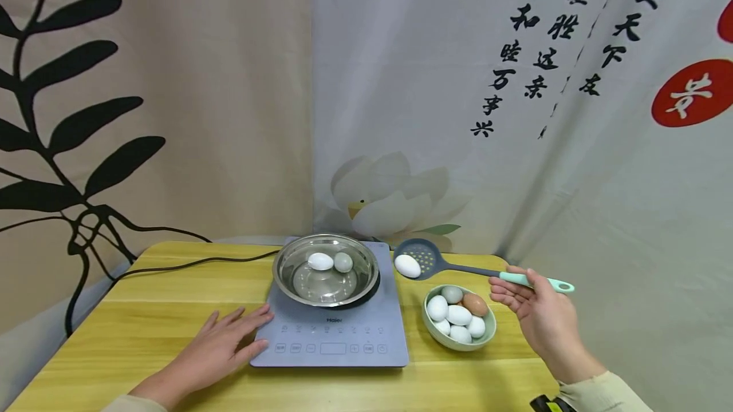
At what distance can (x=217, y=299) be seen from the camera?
1.928 ft

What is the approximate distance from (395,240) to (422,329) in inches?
11.00

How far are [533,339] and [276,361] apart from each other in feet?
1.322

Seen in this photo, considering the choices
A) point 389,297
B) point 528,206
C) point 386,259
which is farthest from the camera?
point 528,206

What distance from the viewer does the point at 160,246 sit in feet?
2.218

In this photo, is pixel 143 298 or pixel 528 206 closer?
pixel 143 298

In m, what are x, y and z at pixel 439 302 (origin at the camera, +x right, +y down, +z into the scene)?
(0.143, 0.225, 0.581)

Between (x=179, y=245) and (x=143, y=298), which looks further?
(x=179, y=245)

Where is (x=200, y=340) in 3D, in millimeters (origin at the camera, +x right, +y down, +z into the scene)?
(-275, 239, 441)

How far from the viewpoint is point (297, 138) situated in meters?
0.559

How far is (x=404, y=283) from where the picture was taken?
0.711 m

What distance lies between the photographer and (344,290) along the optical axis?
23.48 inches

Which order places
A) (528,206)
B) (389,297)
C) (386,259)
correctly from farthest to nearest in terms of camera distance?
(528,206), (386,259), (389,297)

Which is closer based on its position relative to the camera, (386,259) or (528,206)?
(386,259)

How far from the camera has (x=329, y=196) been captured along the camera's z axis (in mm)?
668

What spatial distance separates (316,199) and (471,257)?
515 mm

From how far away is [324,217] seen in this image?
2.321 ft

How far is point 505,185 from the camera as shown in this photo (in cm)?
70.5

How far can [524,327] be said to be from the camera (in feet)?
1.376

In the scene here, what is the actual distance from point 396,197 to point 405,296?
0.273 metres

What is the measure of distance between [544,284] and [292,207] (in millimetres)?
536

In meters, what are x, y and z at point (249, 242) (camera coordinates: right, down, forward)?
(-0.322, 0.105, 0.725)

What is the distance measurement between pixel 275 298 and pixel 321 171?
313mm
